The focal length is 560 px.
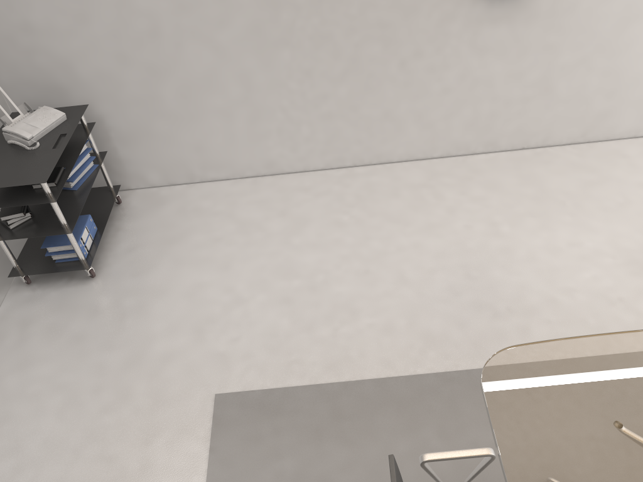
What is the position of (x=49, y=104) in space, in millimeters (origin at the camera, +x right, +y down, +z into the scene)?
(-2028, -1020, 4159)

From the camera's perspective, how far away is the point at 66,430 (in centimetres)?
302

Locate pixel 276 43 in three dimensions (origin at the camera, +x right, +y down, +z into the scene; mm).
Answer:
(-318, -1401, 3950)

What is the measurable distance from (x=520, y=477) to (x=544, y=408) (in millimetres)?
300

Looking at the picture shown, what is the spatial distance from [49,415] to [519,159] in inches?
150

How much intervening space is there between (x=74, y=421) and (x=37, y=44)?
256 centimetres

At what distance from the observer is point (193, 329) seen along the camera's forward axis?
348cm

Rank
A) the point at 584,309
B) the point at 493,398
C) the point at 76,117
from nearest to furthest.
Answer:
the point at 493,398
the point at 584,309
the point at 76,117

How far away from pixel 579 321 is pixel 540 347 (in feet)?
3.79

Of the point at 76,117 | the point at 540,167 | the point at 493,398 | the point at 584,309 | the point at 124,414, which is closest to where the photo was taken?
the point at 493,398

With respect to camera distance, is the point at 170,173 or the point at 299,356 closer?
the point at 299,356

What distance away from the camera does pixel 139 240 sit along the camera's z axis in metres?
4.19

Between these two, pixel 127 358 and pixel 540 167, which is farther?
pixel 540 167

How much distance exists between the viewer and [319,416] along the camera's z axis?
2949 mm

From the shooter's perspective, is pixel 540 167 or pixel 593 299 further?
pixel 540 167

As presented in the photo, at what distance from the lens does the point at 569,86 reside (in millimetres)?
4292

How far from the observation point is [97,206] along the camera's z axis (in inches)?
170

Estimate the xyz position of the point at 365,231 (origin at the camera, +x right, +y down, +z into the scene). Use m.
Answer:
(0.32, -0.07, 4.03)

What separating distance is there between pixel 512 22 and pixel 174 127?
2.61 meters

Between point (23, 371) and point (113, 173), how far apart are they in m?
1.82

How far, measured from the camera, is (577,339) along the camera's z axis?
2.31 m

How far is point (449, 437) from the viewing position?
2799 millimetres

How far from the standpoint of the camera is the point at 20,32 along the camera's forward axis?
380 centimetres
